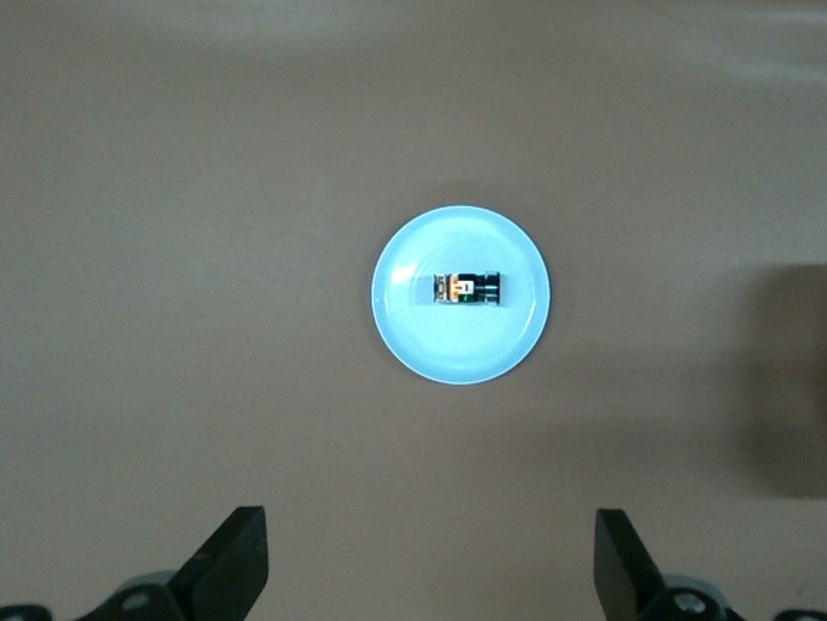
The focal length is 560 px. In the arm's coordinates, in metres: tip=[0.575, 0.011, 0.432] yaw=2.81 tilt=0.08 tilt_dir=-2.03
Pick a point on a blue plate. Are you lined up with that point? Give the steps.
Blue plate: at (453, 343)
Spot straight below the gripper: (452, 385)
Error right in the picture ~ 0.001 m
Error up in the picture ~ 0.044 m
Picture right, in the arm's axes = (cos(yaw), sin(yaw)) = (cos(2.81), sin(2.81)) = (-0.946, 0.326)
Picture up, in the arm's axes = (-sin(yaw), cos(yaw)) = (-0.326, -0.946)
Move = error right * picture right + error up * picture up = 0.001 * (-0.946, 0.326) + 0.044 * (-0.326, -0.946) = (-0.015, -0.041) m
Goal = tip + move = (0.575, 0.011) + (-0.015, -0.041) = (0.560, -0.030) m
Length of the move = sqrt((-0.015)**2 + (-0.041)**2) = 0.044 m
Lined up (within 0.02 m)? 0.044 >= 0.02, so no
